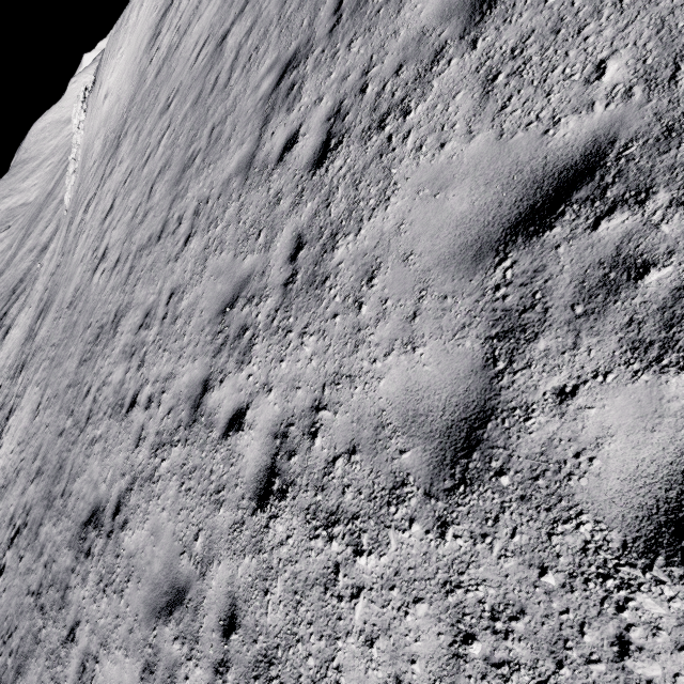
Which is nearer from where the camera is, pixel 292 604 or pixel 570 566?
pixel 570 566

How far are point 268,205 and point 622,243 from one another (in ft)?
14.6

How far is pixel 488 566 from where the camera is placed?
206cm

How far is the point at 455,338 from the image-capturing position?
8.44 ft

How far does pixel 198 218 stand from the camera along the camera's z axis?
7.17 m

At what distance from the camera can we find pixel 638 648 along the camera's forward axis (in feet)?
5.17

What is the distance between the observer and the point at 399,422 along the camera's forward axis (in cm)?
272

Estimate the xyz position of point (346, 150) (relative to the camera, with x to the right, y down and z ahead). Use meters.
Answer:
(0.06, -2.33, 4.16)

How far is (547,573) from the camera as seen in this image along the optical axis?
1863mm

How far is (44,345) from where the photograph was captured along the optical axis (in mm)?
18641

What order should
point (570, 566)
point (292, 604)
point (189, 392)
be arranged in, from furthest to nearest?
point (189, 392), point (292, 604), point (570, 566)

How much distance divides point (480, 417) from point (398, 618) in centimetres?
149

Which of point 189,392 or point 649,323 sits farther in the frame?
point 189,392

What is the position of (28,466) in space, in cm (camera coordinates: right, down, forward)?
(-1217, 483, 1327)

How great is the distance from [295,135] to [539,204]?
407 cm

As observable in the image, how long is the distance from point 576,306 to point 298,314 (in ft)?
8.90

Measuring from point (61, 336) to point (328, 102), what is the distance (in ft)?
55.9

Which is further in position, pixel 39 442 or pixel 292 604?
pixel 39 442

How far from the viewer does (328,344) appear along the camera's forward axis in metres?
3.51

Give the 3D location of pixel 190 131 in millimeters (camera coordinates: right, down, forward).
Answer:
(-4142, -5752, 9367)

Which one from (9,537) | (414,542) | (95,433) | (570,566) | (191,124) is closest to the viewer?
(570,566)

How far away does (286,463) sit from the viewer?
349cm

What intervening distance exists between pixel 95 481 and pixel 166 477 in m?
3.64
